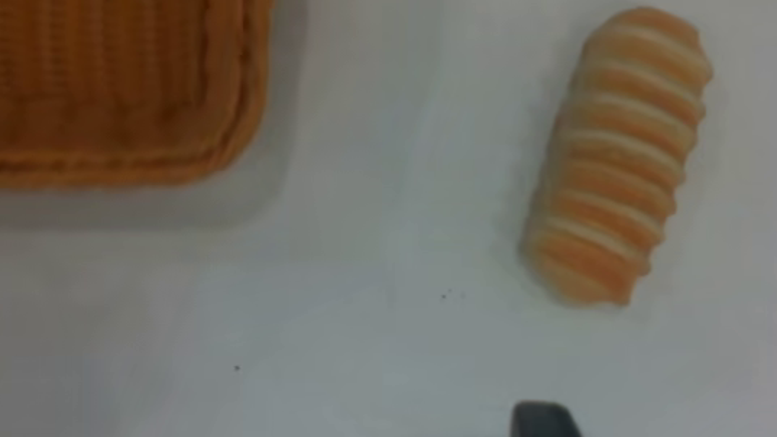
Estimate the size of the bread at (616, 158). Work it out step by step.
True span ~ 14.6 cm
Opposite edges: (572, 303), (662, 11)
Span in pixels = sqrt((662 - 572)**2 + (303 - 11)**2) = 306 px
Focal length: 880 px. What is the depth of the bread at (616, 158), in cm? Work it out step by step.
Distance from the camera = focal length * true span / span in pixels = 880 * 14.6 / 306 = 42.0 cm
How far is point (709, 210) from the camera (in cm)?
43.4
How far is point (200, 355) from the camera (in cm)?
41.5
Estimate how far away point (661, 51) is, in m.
0.41
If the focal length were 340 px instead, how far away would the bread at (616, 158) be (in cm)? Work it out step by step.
Distance from the camera = focal length * true span / span in pixels = 340 * 14.6 / 306 = 16.2 cm
